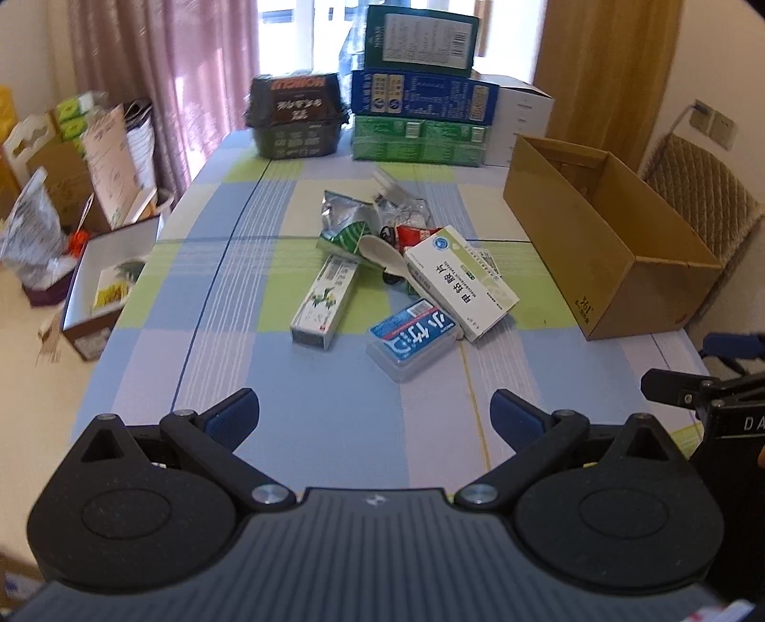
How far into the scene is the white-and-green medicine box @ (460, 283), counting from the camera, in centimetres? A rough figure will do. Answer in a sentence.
Relative to the camera, the white-and-green medicine box @ (460, 283) sits at a depth of 37 centimetres.
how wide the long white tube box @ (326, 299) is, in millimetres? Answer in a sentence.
To fit around the long white tube box @ (326, 299), the fingers should spread 42 millimetres.
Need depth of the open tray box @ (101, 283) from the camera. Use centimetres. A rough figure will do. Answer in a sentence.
From the viewpoint of this photo, the open tray box @ (101, 283) is 75 centimetres away.
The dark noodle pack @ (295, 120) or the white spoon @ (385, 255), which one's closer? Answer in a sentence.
Of the two, the white spoon @ (385, 255) and the dark noodle pack @ (295, 120), the one nearest the camera is the white spoon.
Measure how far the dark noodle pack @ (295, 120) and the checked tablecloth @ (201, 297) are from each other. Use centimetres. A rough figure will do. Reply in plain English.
Straight-line distance, the dark noodle pack @ (295, 120) to the checked tablecloth @ (201, 297): 38 centimetres.
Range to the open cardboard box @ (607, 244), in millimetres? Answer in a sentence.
From the lens, the open cardboard box @ (607, 244) is about 327 millimetres away.
